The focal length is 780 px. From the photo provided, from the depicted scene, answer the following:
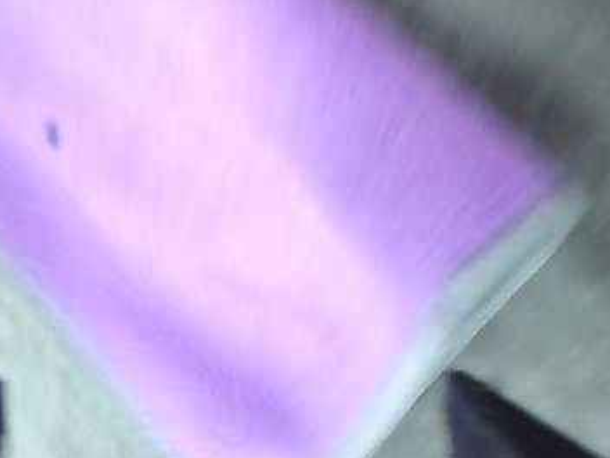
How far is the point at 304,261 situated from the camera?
0.550 ft

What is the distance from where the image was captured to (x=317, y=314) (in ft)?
0.556

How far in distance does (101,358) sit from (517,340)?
10.9 cm

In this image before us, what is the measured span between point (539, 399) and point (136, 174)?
0.339ft

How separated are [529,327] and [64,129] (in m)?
0.122

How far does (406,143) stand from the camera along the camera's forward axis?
14.7 centimetres

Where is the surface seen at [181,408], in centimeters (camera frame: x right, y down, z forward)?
(-3.1, 4.5, 19.6)

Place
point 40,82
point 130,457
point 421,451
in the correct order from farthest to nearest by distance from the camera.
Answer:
point 130,457 → point 40,82 → point 421,451

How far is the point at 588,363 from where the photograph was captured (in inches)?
6.00

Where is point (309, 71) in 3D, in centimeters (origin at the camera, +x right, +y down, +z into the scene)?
(0.1, -3.1, 15.4)

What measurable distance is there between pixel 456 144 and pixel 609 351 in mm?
47

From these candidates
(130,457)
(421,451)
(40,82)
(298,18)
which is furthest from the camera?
(130,457)

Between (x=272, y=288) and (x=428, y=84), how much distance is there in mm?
57

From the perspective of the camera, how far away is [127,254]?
0.198m

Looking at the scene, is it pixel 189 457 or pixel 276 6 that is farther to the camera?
pixel 189 457

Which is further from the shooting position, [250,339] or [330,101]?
[250,339]

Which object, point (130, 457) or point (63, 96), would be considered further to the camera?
point (130, 457)

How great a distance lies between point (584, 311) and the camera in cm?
15.0

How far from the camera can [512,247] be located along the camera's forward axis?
0.147 m

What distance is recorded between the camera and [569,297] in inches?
5.93

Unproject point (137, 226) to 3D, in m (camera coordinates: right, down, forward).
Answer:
(-0.042, -0.001, 0.194)

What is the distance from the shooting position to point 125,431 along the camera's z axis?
230mm

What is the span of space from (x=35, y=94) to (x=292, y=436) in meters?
0.109
